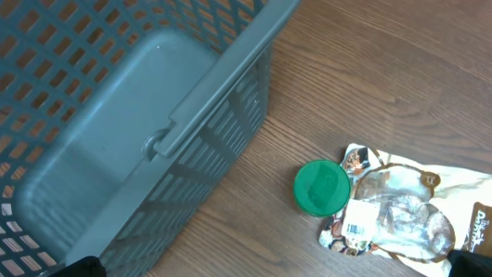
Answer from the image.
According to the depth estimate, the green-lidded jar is 349 mm from the camera.
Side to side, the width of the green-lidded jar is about 65 mm.
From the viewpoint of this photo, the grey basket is 445 mm away.
